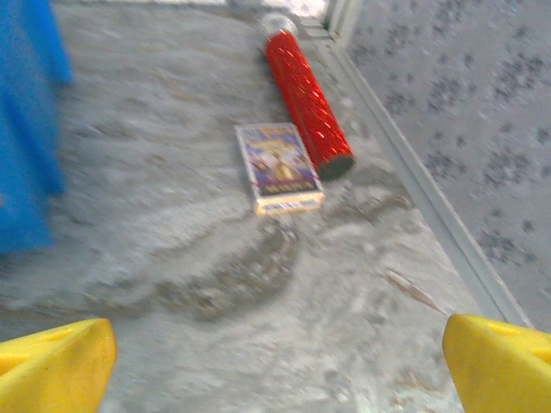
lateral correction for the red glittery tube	right
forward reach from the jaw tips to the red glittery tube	259 mm
